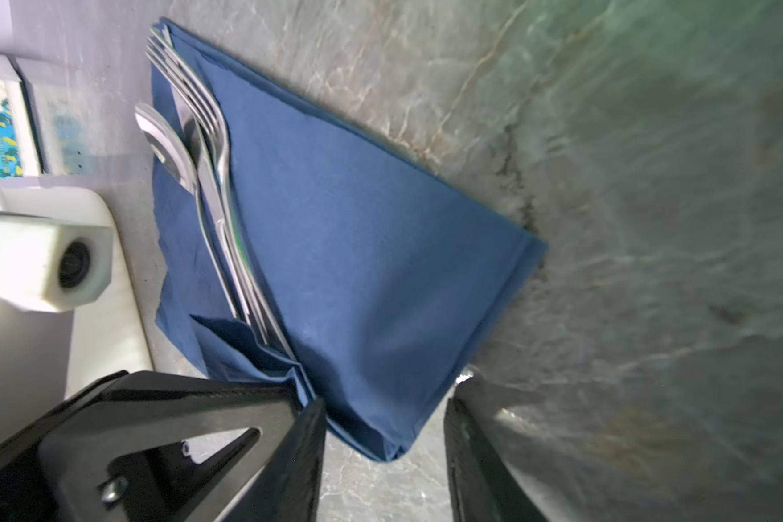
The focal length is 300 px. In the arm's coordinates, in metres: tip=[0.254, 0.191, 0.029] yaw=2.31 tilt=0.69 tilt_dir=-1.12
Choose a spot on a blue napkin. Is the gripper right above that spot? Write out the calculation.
Blue napkin: pixel (393, 270)
Spot straight below the gripper: (395, 400)
Error right in the picture ≈ -0.002 m
Error up in the picture ≈ 0.042 m
Picture right, in the arm's axes = (cos(yaw), sin(yaw)) = (cos(2.31), sin(2.31)) = (-0.674, 0.739)
Picture up, in the arm's axes = (-sin(yaw), cos(yaw)) = (-0.739, -0.674)
Move = error right × picture right + error up × picture up = -0.002 × (-0.674, 0.739) + 0.042 × (-0.739, -0.674) = (-0.030, -0.030) m
Target = tip + move = (0.254, 0.191) + (-0.030, -0.030) = (0.224, 0.161) m
Length of the move = √((-0.030)² + (-0.030)²) = 0.042 m
Lined up (within 0.02 m)? 0.042 ≥ 0.02, so no
